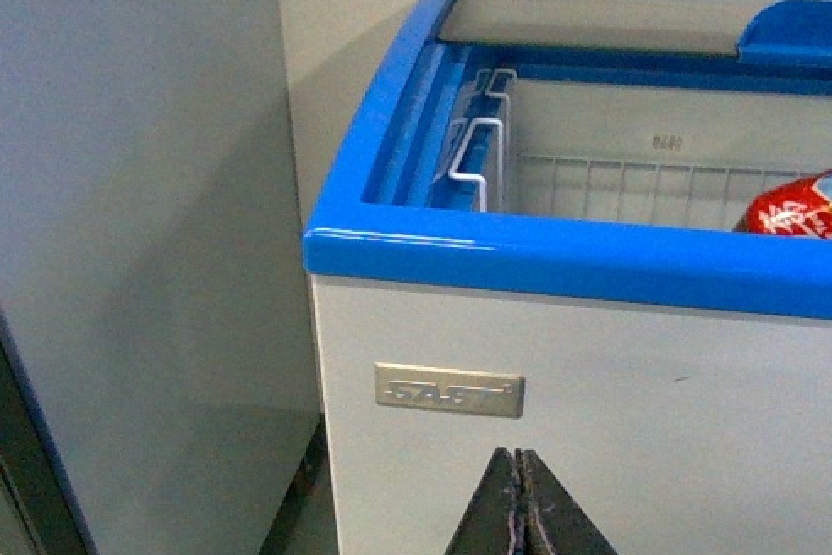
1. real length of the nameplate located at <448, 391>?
6.8 cm
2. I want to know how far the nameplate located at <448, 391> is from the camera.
31.1 cm
